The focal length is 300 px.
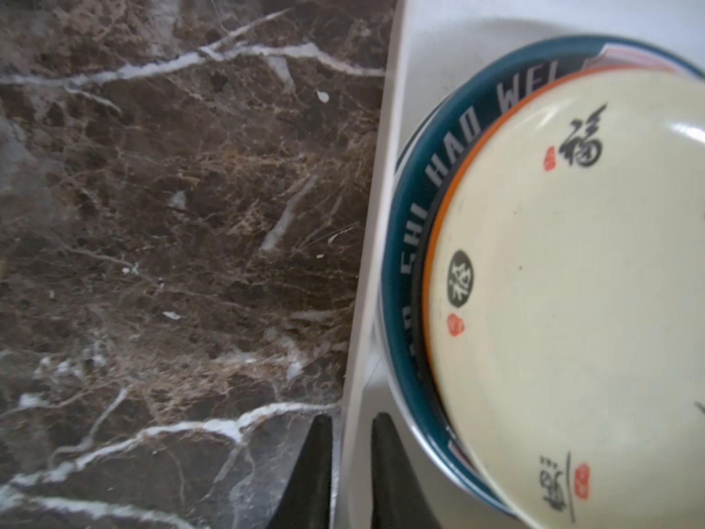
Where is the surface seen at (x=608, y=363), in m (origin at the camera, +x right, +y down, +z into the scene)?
(0.096, 0.035, 0.111)

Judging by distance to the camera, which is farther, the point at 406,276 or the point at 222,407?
the point at 222,407

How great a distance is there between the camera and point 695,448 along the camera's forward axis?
109 mm

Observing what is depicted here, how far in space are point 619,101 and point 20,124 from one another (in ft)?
0.81

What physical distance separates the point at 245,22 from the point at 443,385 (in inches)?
6.81

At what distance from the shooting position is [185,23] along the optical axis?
0.14m

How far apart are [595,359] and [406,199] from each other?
90 mm

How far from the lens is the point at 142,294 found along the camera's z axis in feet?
0.45

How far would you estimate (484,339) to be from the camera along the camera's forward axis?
0.346ft

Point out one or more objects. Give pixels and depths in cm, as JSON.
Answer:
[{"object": "dark teal lettered plate", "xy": [403, 229], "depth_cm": 10.8}, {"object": "cream plate", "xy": [595, 298], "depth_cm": 11.2}]

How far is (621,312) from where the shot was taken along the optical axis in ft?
0.37

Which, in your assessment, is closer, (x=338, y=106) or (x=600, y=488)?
(x=600, y=488)

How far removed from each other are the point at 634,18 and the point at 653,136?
3.78 inches

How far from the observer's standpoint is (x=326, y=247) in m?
0.14

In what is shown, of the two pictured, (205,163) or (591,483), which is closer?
(591,483)

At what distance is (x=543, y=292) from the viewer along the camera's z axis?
110mm

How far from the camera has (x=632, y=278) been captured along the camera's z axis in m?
0.11

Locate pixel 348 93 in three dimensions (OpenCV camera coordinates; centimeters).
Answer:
(-0.2, -7.9, 14.7)
